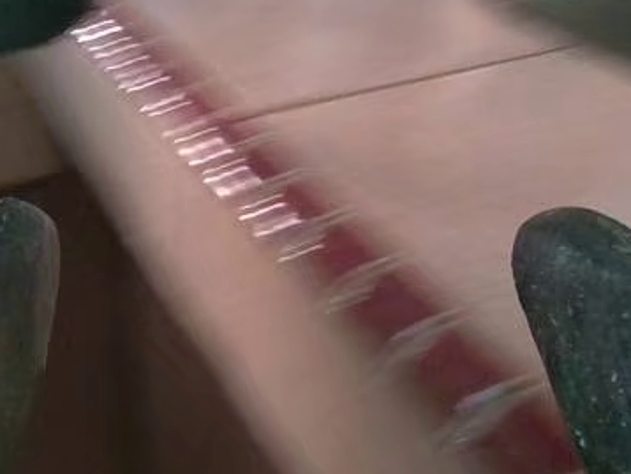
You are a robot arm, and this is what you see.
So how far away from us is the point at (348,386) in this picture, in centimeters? 14.8
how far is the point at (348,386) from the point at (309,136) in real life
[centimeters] 7.9
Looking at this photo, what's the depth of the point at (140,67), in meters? 0.230
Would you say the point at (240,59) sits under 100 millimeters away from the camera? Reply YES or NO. NO
